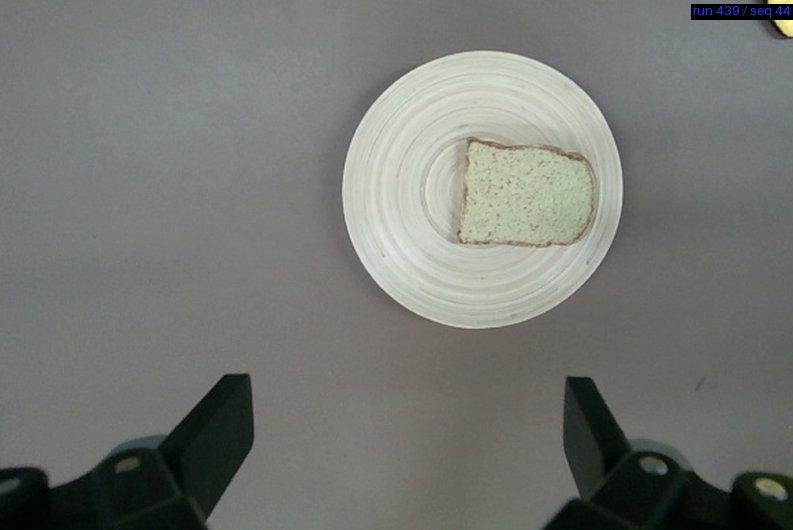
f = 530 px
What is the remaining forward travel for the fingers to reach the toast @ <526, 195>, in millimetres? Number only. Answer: 420
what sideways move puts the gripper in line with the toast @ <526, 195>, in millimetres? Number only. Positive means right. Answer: 102
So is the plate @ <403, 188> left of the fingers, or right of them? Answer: left
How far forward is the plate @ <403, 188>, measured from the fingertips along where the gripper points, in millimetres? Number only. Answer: 430
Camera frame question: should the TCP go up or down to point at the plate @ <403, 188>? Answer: up
